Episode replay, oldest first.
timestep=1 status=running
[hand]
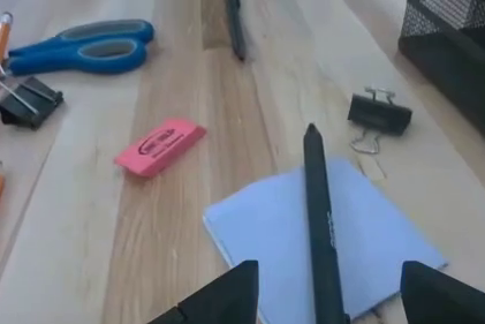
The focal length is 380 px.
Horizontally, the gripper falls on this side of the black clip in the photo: right
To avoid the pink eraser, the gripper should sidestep right.
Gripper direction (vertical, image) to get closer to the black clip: up.
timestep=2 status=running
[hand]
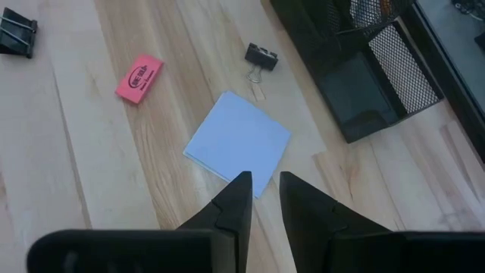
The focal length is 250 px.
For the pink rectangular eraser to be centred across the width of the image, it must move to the right.
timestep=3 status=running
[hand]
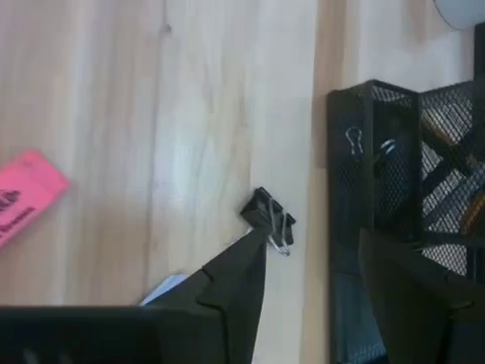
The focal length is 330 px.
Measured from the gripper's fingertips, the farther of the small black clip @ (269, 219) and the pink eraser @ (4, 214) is the pink eraser.
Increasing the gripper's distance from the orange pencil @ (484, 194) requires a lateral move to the left.
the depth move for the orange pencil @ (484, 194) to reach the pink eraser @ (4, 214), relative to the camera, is closer
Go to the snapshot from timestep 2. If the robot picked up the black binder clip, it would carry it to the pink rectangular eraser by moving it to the left in the frame.
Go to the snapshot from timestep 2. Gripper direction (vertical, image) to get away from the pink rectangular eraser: down.
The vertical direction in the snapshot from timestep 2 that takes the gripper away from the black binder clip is down.
